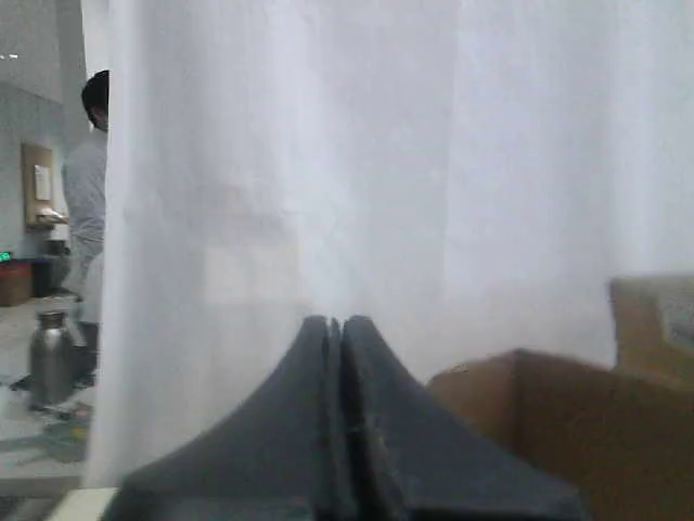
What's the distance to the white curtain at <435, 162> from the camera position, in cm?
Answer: 69.4
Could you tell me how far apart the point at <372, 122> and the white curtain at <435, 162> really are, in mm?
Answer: 97
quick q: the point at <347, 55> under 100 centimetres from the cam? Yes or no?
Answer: yes
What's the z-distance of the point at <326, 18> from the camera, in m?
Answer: 0.682
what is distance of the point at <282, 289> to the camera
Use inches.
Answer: 26.2
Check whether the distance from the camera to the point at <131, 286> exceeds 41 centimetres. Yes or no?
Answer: yes
